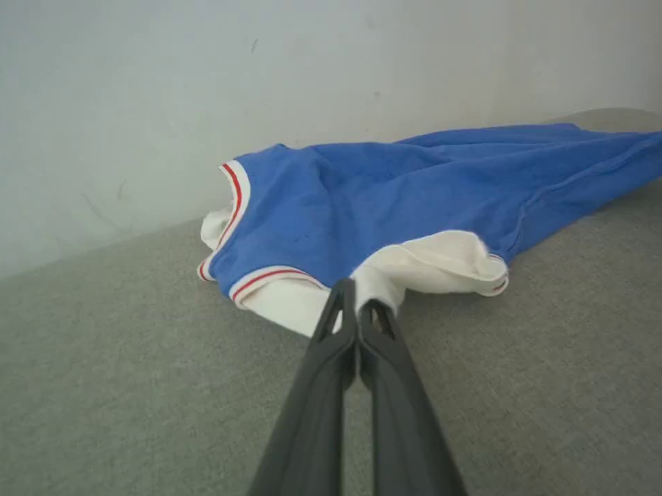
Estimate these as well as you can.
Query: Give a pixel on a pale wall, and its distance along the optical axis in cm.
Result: column 205, row 89, 41.5 cm
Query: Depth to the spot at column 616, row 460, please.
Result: 14.1 cm or so.
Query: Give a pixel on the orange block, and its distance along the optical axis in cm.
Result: I don't see an orange block.
